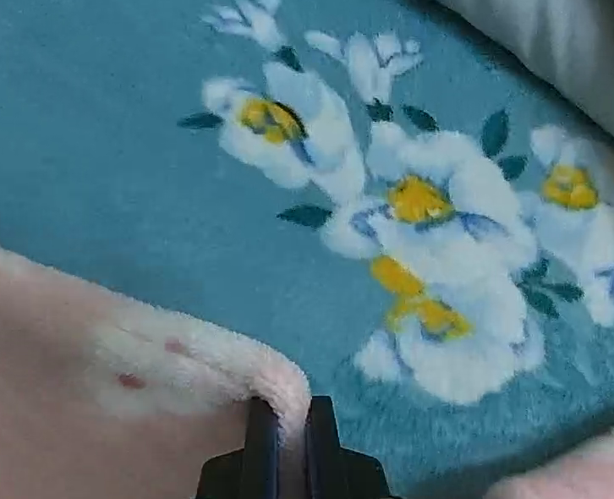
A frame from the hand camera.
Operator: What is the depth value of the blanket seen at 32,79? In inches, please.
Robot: The depth is 8.5 in.
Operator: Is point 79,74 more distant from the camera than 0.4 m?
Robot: no
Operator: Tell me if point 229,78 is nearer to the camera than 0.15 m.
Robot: no
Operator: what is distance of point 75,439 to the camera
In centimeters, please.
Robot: Estimated at 14.1 cm.
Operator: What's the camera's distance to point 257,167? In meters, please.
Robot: 0.223 m, roughly.
